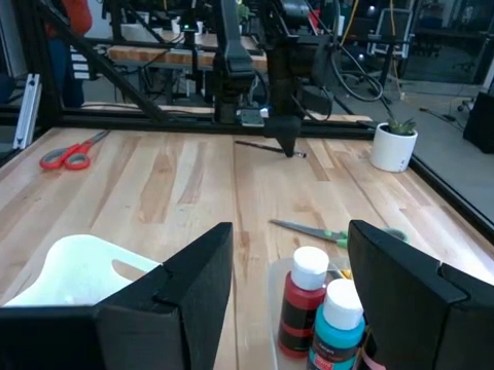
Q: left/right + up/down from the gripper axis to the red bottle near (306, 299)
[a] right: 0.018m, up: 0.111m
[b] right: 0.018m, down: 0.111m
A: [b] right: 0.018m, down: 0.111m
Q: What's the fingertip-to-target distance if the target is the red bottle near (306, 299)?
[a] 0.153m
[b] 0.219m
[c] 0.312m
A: [a] 0.153m
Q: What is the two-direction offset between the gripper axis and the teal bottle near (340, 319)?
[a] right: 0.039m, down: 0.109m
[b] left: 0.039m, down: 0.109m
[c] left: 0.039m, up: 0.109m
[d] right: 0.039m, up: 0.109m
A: [a] right: 0.039m, down: 0.109m
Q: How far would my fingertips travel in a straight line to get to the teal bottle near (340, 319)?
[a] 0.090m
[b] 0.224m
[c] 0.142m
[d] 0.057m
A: [c] 0.142m
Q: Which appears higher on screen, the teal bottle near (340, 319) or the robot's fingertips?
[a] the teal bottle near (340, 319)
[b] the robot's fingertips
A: [b] the robot's fingertips
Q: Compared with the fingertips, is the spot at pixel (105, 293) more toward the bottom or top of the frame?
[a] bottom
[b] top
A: [a] bottom
